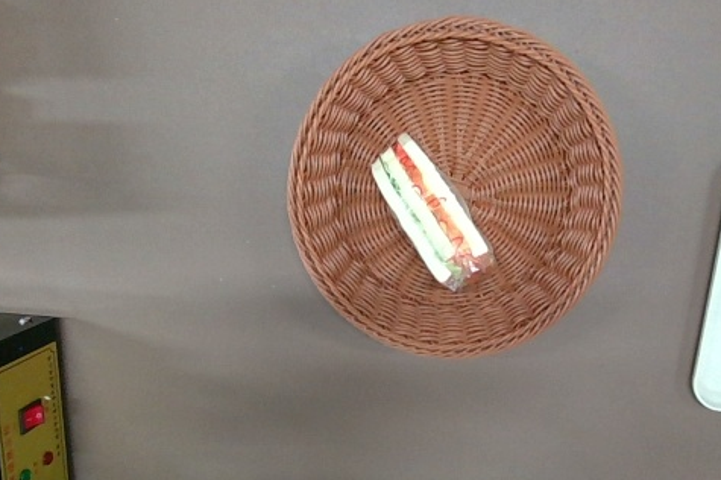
If a gripper carried one of them right in front of its camera, which would leave less of the scene visible, the sandwich or the basket seen at 535,287? Answer in JSON.
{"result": "the basket"}
If the basket seen at 535,287 and the sandwich were each packed in a box cut exactly to size, which box would the basket seen at 535,287 go into, the smaller box or the bigger box? Answer in JSON.
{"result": "the bigger box"}
